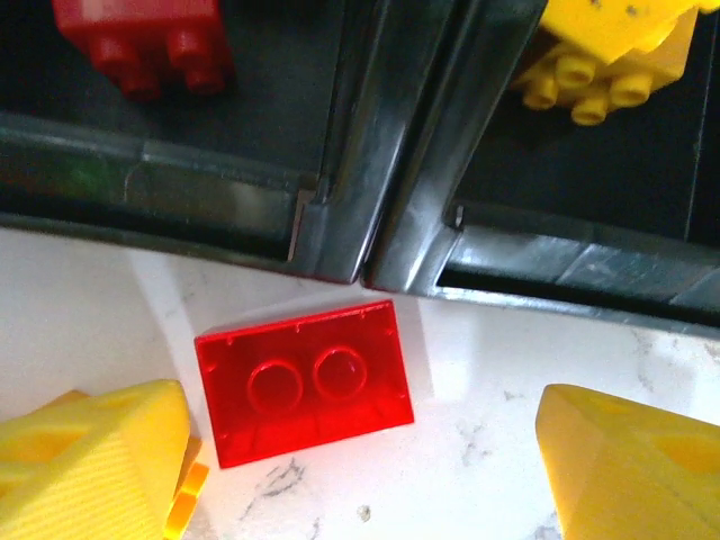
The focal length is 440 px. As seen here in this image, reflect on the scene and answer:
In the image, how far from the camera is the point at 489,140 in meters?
0.13

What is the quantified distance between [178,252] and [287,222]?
0.083 feet

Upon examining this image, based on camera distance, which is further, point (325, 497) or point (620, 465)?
point (325, 497)

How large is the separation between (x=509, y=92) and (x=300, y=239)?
0.09 m

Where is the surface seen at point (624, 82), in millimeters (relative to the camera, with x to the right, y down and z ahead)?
(67, -46, 109)

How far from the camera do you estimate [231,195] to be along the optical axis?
0.09m

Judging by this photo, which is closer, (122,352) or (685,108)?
(122,352)

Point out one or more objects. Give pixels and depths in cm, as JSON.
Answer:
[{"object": "red lego", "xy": [304, 380], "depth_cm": 10.8}, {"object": "yellow lego", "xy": [608, 51], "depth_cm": 9.8}]

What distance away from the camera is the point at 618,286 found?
0.10 m

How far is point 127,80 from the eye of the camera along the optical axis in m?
0.11

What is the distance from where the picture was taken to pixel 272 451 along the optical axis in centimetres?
10.5

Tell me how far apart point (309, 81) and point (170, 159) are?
5.7cm

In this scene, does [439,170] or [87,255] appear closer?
[439,170]

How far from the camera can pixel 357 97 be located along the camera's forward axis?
69 millimetres

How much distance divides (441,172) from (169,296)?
84mm

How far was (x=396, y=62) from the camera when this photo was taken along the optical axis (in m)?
0.06

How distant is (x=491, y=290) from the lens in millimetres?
101

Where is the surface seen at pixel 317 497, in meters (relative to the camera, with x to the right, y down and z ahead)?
(-0.012, 0.067, 0.128)
